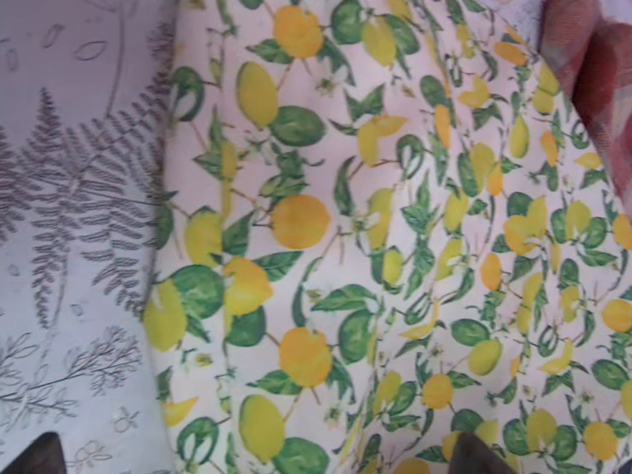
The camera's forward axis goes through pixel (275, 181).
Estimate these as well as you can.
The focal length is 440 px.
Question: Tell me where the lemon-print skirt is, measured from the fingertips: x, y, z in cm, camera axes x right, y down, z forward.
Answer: [7.6, -1.0, 13.0]

